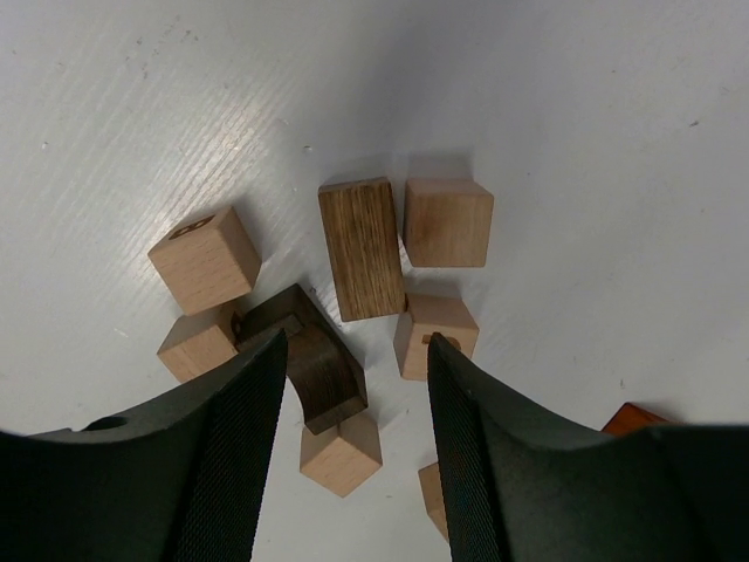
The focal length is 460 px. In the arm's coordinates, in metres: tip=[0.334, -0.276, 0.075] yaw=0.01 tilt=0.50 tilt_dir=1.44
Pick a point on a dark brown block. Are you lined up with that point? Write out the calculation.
Dark brown block: at (325, 375)
Going straight down, the gripper lands at: (351, 278)
Error right in the image ~ -0.012 m
Error up in the image ~ -0.050 m
Image right, in the arm's axes = (cos(yaw), sin(yaw)) = (cos(0.01), sin(0.01)) = (1.000, 0.010)
Image up, in the arm's axes = (-sin(yaw), cos(yaw)) = (-0.010, 1.000)
Move = error right * image right + error up * image up = -0.012 * (1.000, 0.010) + (-0.050) * (-0.010, 1.000) = (-0.011, -0.050) m
New position = tip + move = (0.334, -0.276) + (-0.011, -0.050) = (0.323, -0.326) m
Length of the move = sqrt((-0.011)**2 + (-0.050)**2) = 0.051 m
Lined up (within 0.02 m)? 0.051 >= 0.02, so no
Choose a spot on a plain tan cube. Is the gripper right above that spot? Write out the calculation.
Plain tan cube: at (342, 457)
Going straight down, the gripper lands at: (351, 278)
Error right in the image ~ -0.006 m
Error up in the image ~ -0.087 m
Image right, in the arm's axes = (cos(yaw), sin(yaw)) = (cos(0.01), sin(0.01)) = (1.000, 0.010)
Image up, in the arm's axes = (-sin(yaw), cos(yaw)) = (-0.010, 1.000)
Move = error right * image right + error up * image up = -0.006 * (1.000, 0.010) + (-0.087) * (-0.010, 1.000) = (-0.005, -0.087) m
New position = tip + move = (0.334, -0.276) + (-0.005, -0.087) = (0.329, -0.363) m
Length of the move = sqrt((-0.005)**2 + (-0.087)**2) = 0.087 m
Lined up (within 0.02 m)? 0.087 >= 0.02, so no
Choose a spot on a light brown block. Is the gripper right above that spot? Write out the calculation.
Light brown block: at (206, 260)
Going straight down, the gripper lands at: (351, 278)
Error right in the image ~ -0.055 m
Error up in the image ~ 0.016 m
Image right, in the arm's axes = (cos(yaw), sin(yaw)) = (cos(0.01), sin(0.01)) = (1.000, 0.010)
Image up, in the arm's axes = (-sin(yaw), cos(yaw)) = (-0.010, 1.000)
Move = error right * image right + error up * image up = -0.055 * (1.000, 0.010) + 0.016 * (-0.010, 1.000) = (-0.055, 0.015) m
New position = tip + move = (0.334, -0.276) + (-0.055, 0.015) = (0.279, -0.261) m
Length of the move = sqrt((-0.055)**2 + 0.015**2) = 0.057 m
Lined up (within 0.02 m)? 0.057 >= 0.02, so no
